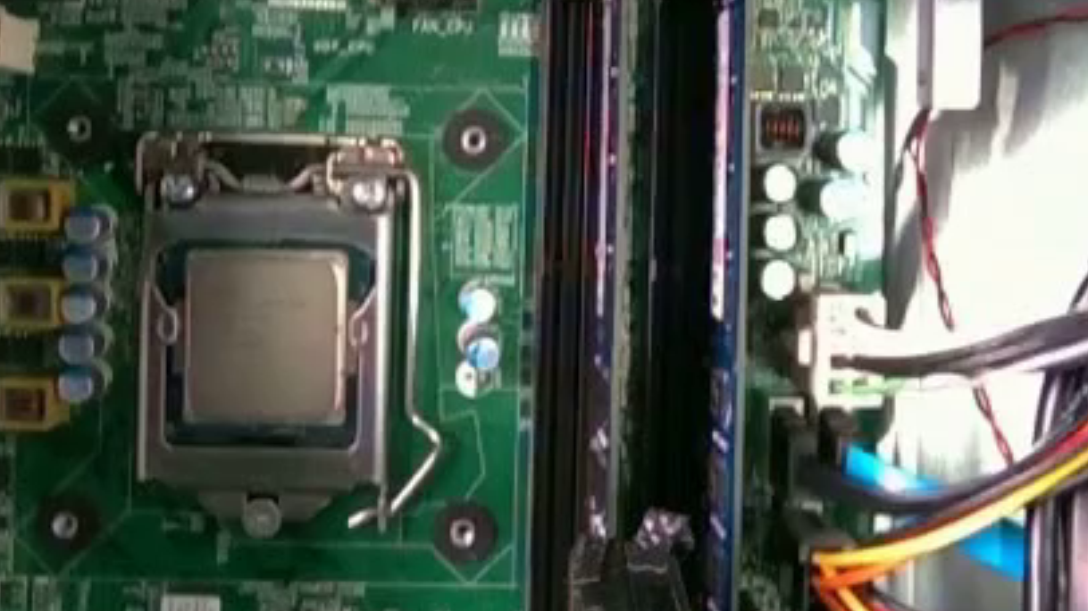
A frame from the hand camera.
- left or right: which way must the processor socket near (x=266, y=365) shift to be centred horizontally in the frame?
1) right
2) left
- 1
- Is the processor socket near (x=266, y=365) narrower than a width of 6 cm?
1) Yes
2) No
- 1
